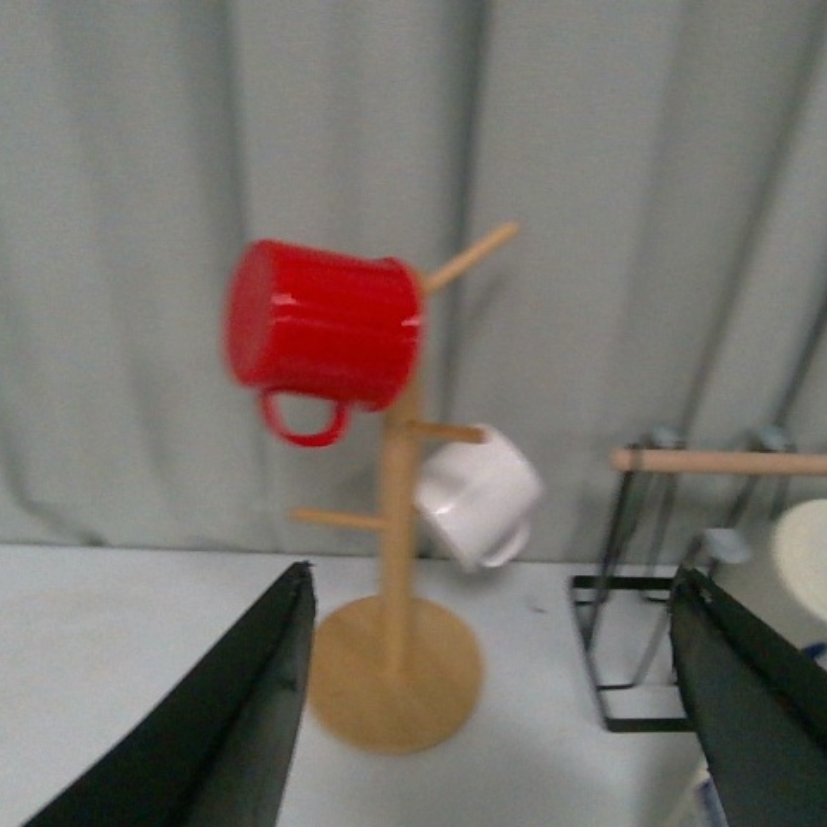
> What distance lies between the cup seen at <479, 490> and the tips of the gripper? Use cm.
about 29.9 cm
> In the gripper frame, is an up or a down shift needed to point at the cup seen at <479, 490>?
down
